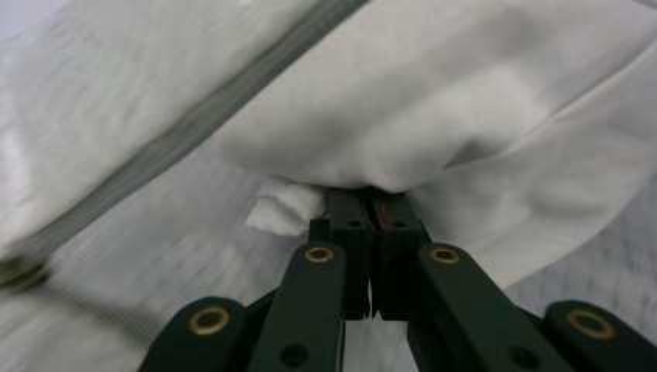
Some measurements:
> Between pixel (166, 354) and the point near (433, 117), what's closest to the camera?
pixel (166, 354)
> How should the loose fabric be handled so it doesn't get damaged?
Pinch a fold gently and lift it slowly, without tugging.
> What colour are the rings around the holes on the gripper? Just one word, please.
Gold
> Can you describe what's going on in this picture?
A dark two-fingered gripper reaches in from the bottom of the view towards some pale, crumpled fabric. A grey strip runs diagonally across the material on the left, and a small bunched piece of white cloth sits beside the gripper's tips. The surface underneath looks light and textured, and parts of the image are blurry.
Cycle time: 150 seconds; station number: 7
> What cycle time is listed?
The listed cycle time is 150 seconds.
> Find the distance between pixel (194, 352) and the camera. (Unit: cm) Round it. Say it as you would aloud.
five centimetres
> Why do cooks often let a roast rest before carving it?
Resting helps the meat hold on to more of its juices when it is cut.
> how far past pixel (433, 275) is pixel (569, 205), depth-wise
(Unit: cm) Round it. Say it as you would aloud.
four centimetres
